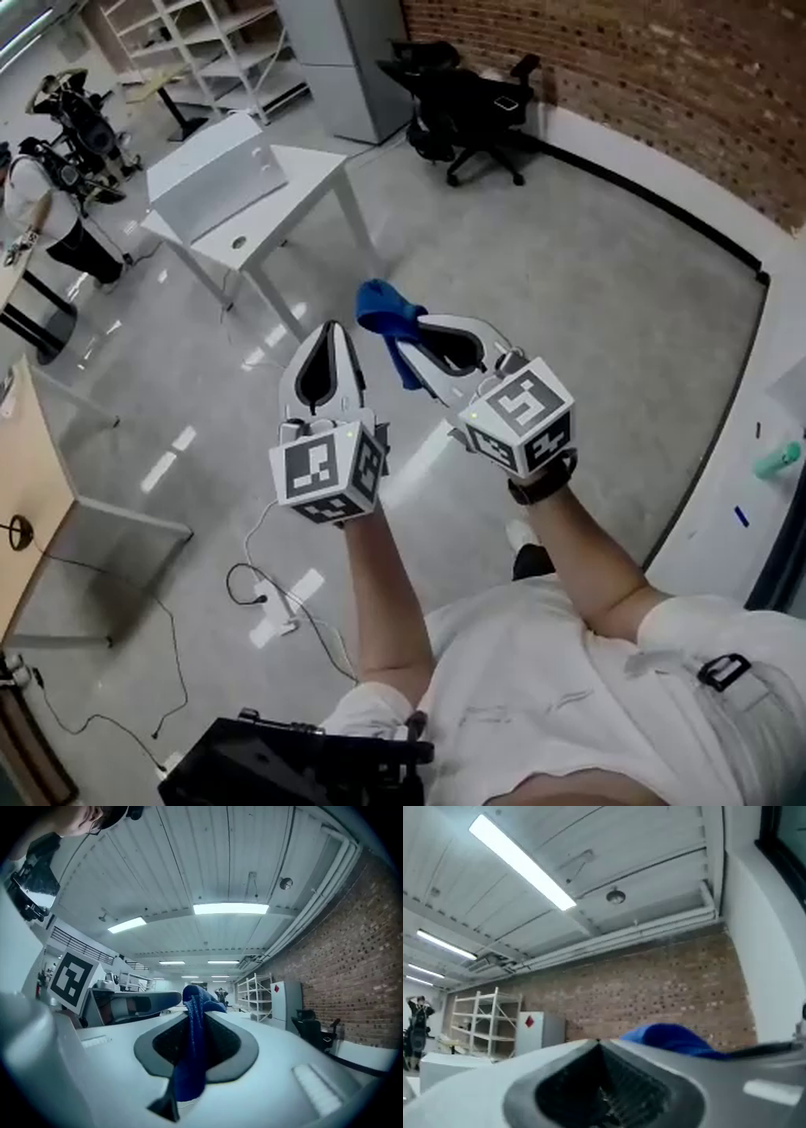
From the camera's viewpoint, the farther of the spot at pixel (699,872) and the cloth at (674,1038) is the spot at pixel (699,872).
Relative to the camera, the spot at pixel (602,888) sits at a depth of 1.9 m.
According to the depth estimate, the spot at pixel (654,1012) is 2.1 m from the camera.
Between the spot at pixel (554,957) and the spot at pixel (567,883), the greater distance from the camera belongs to the spot at pixel (554,957).
